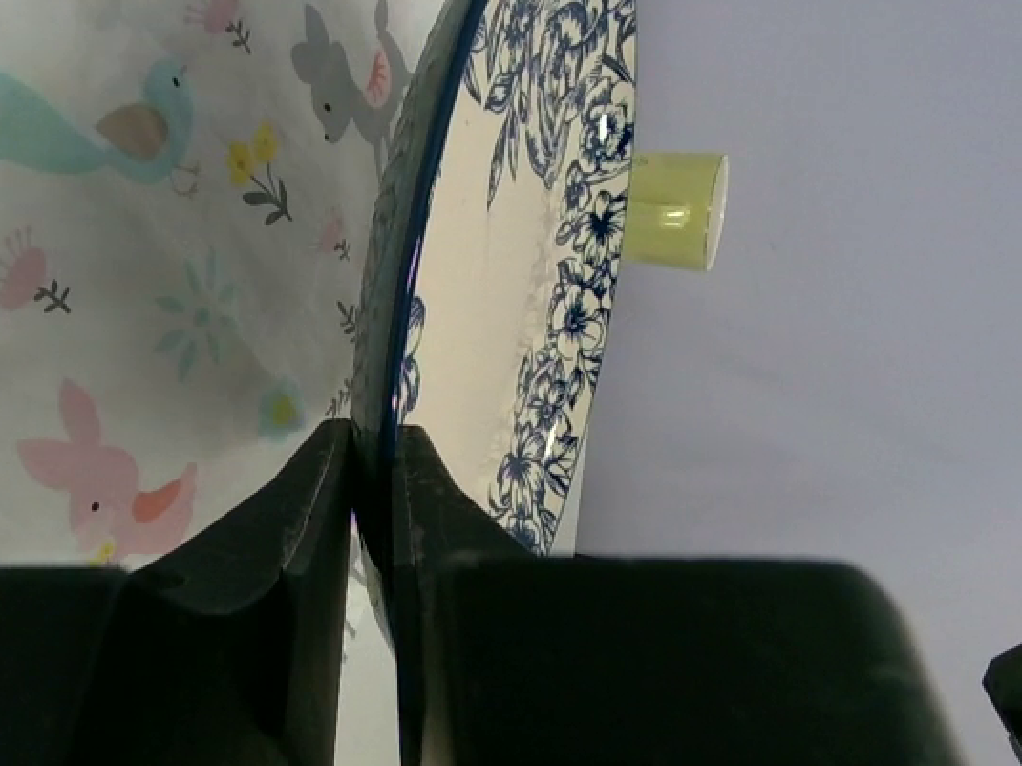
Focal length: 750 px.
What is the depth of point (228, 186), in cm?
24.4
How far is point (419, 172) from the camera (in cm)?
12.3
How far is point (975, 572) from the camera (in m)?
0.68
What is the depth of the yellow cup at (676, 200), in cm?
50.9
